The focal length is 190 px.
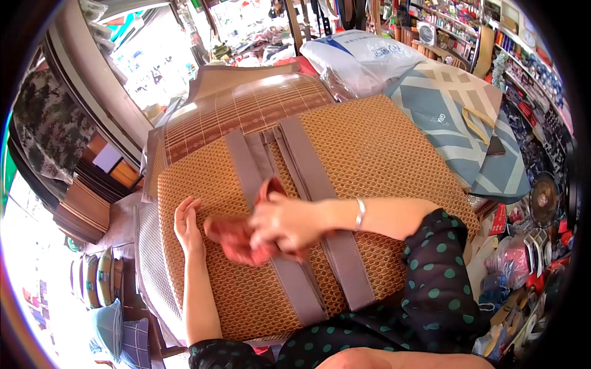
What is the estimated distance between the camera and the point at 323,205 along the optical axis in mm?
335

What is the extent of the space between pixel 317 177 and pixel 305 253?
0.525 ft

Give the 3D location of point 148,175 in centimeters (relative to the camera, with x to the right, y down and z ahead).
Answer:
(-48.4, -3.7, 51.5)

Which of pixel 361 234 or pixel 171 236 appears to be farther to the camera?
pixel 171 236

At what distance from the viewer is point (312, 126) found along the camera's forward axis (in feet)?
1.553

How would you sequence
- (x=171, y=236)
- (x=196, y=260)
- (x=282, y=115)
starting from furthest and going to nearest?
(x=282, y=115) > (x=171, y=236) > (x=196, y=260)

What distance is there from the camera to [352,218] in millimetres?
305

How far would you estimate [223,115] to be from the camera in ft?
1.825

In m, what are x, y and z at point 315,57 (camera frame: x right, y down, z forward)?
(0.104, -0.528, 0.636)

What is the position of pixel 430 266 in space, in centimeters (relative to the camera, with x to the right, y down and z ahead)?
(19.3, 11.1, 19.0)

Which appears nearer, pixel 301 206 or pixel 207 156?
pixel 301 206

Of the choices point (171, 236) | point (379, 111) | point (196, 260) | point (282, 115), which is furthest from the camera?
point (282, 115)

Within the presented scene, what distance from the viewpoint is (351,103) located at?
49.5 cm

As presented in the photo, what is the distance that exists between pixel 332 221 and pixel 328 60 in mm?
587

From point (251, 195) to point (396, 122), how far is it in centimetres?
42.9

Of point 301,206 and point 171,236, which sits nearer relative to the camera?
point 301,206

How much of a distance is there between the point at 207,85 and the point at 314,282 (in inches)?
34.29

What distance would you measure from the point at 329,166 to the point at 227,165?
250 mm

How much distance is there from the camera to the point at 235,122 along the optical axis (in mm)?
550

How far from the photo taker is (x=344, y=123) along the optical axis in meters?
0.470

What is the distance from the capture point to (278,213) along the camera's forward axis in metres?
0.328

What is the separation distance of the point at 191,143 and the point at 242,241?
389 millimetres

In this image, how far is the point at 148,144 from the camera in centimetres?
53.0
